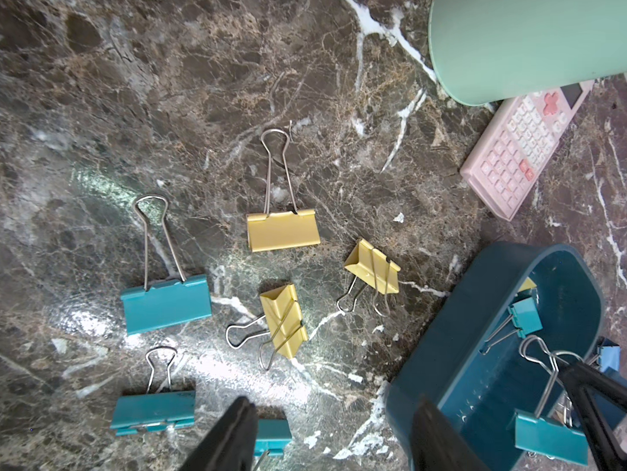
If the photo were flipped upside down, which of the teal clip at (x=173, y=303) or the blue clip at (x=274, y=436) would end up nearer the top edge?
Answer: The blue clip.
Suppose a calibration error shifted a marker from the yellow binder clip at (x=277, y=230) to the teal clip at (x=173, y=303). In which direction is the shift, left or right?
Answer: Left.
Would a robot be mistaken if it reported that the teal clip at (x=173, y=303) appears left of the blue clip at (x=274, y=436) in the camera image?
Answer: No.
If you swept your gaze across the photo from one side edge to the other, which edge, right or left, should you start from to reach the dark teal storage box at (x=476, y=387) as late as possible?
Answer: Left.
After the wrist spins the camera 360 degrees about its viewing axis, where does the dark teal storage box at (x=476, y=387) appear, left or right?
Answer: Right.
